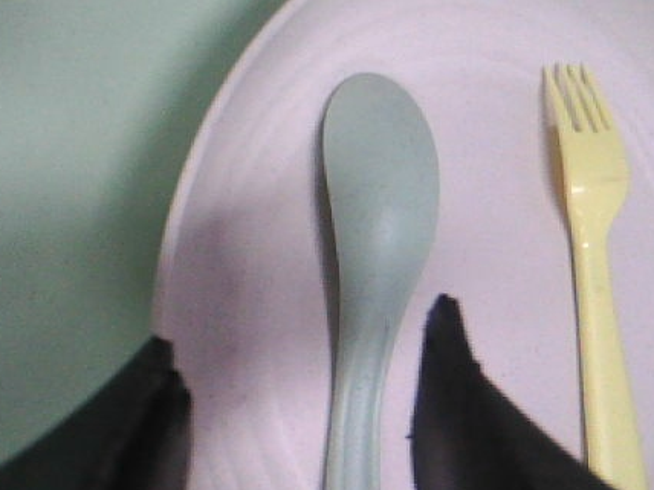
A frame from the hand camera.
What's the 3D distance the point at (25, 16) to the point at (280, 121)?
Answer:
Roughly 6.2 centimetres in a straight line.
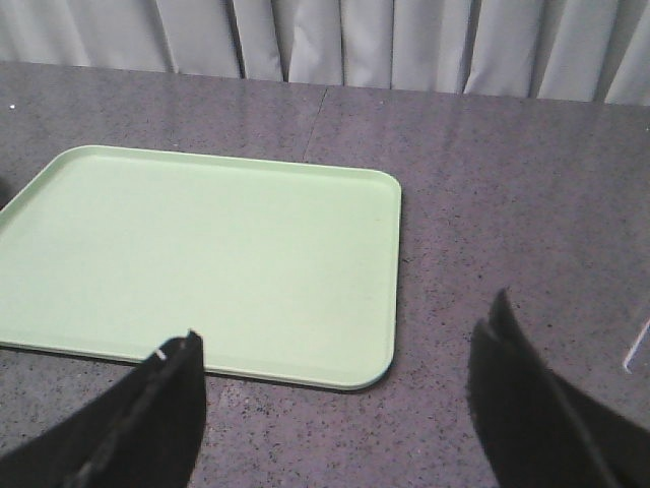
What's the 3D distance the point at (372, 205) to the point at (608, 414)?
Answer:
Roughly 43.1 centimetres in a straight line.
